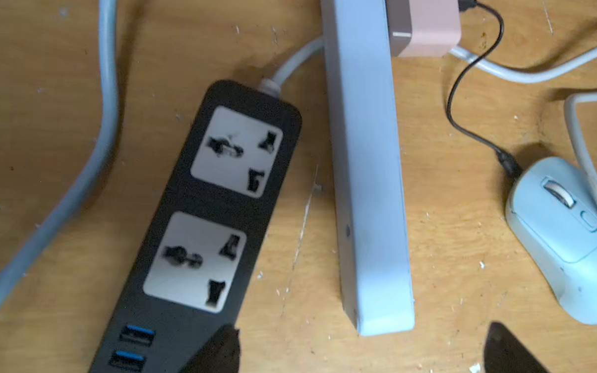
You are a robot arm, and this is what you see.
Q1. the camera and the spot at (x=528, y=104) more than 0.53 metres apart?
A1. No.

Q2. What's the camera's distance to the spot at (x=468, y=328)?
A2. ~0.200 metres.

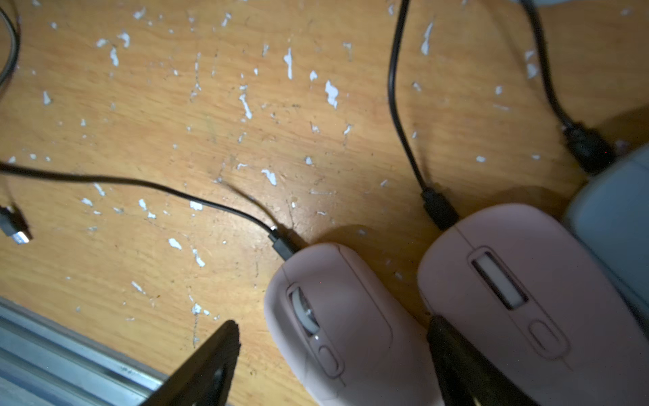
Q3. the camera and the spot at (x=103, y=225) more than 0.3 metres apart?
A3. No.

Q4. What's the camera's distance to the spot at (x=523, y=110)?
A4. ~0.095 metres.

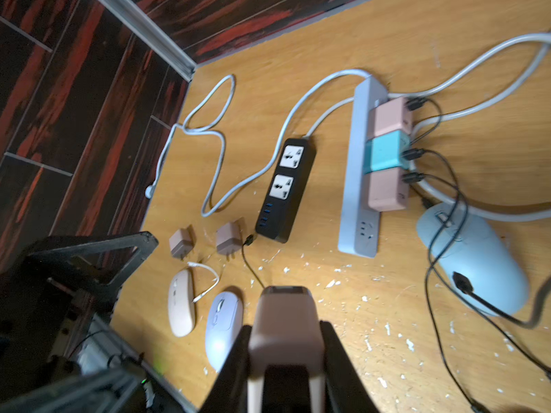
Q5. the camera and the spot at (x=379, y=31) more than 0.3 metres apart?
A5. Yes.

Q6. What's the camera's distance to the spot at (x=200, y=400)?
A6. ~0.378 metres.

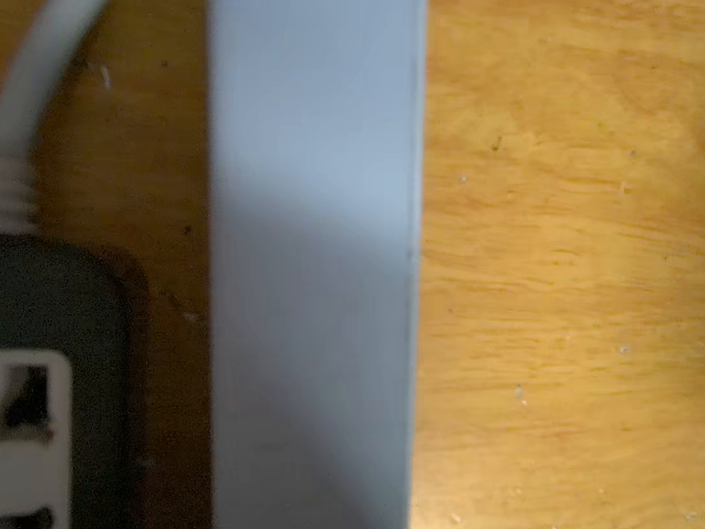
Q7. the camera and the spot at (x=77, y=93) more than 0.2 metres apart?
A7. No.

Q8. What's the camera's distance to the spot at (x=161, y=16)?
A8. ~0.084 metres.

